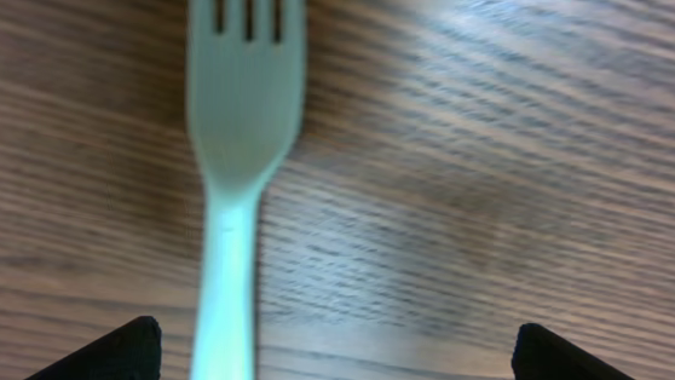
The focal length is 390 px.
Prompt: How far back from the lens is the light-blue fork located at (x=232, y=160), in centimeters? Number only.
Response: 9.1

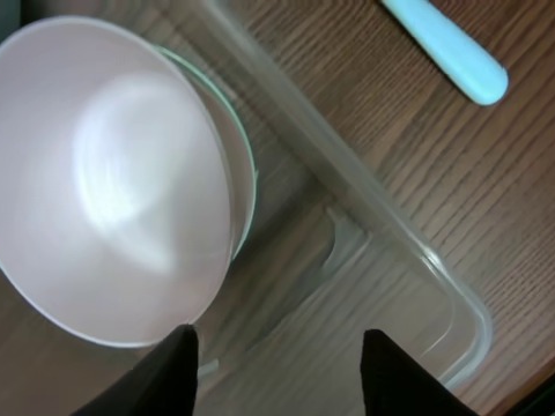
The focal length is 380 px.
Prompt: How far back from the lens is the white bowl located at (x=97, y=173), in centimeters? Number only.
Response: 18.9

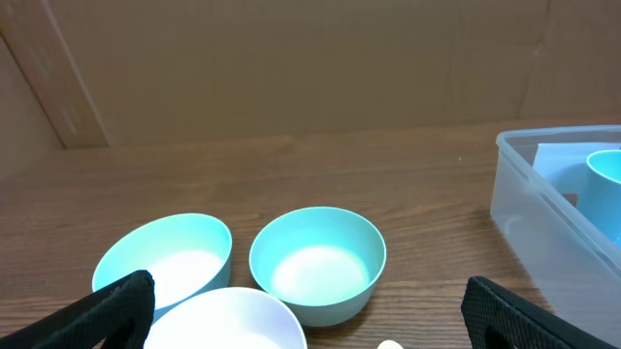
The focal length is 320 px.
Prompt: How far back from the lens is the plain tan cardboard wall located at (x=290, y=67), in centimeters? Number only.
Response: 55.0

